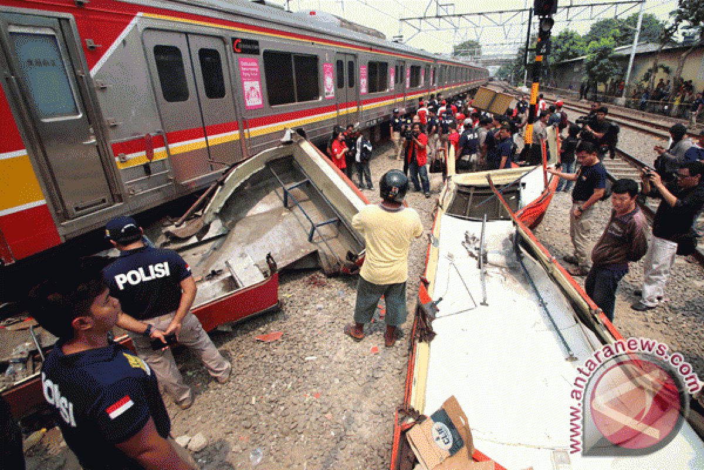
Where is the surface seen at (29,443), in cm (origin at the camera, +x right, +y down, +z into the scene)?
(-255, 165, 275)

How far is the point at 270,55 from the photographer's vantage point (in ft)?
20.4

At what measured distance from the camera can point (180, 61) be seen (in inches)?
182

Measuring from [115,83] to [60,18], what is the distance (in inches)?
26.5

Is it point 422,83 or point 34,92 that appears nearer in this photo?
point 34,92

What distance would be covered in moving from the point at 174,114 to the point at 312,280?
9.41 feet

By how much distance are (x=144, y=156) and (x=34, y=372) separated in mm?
2480

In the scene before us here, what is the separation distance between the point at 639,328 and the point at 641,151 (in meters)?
10.9

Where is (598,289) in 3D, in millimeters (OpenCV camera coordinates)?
(2503, 558, 3541)

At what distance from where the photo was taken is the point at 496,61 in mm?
72500

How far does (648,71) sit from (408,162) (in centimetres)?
3042

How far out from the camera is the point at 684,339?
12.5 ft

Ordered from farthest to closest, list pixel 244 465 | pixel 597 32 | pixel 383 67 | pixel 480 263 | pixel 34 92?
pixel 597 32, pixel 383 67, pixel 480 263, pixel 34 92, pixel 244 465

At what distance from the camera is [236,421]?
297cm

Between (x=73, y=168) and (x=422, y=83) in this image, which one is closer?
(x=73, y=168)

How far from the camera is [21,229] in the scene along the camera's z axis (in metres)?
3.18

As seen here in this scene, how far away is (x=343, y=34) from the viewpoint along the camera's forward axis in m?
8.70

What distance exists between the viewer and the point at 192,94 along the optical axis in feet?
15.8

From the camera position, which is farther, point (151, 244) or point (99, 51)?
point (99, 51)

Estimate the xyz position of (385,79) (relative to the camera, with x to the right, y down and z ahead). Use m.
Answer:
(1.19, -5.48, 12.30)

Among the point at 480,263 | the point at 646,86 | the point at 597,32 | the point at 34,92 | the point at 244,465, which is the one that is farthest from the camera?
the point at 597,32

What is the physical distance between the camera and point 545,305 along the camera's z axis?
149 inches

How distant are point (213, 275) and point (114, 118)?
2.04 m
